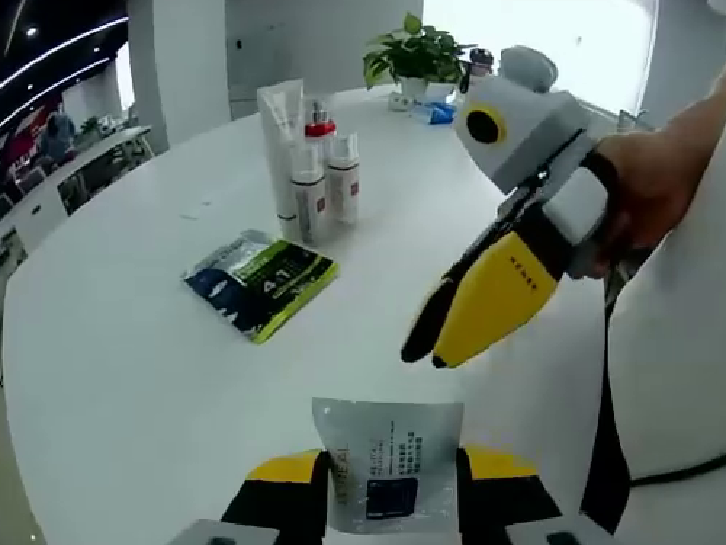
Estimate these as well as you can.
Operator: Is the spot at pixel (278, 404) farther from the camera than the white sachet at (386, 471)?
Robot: yes
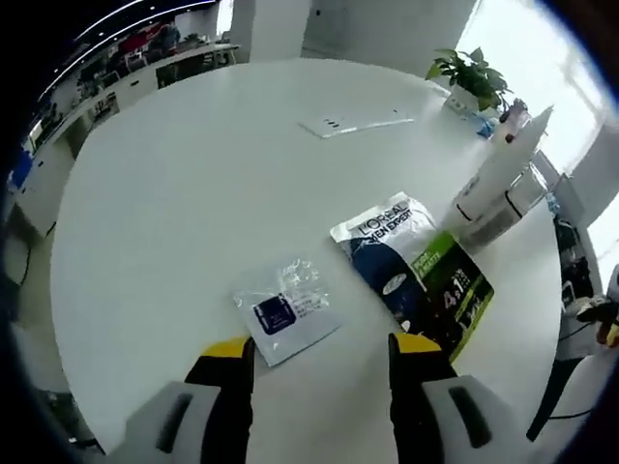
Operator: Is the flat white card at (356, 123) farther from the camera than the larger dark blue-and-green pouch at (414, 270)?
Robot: yes
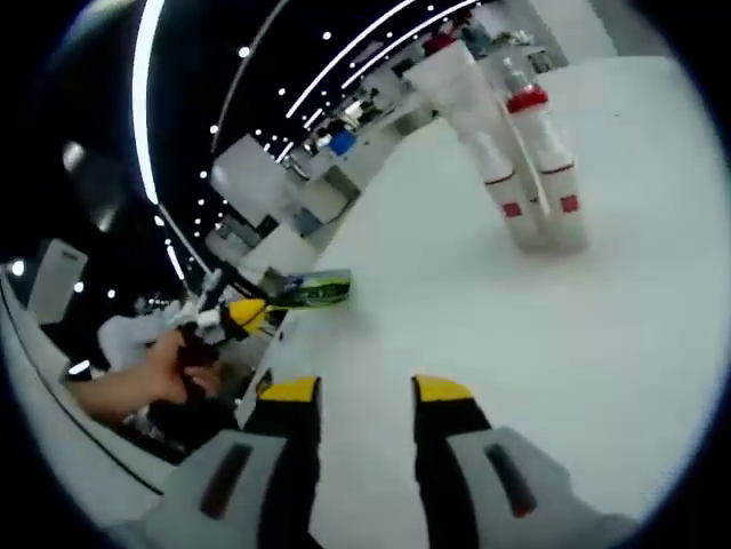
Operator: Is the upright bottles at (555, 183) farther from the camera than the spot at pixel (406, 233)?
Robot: no
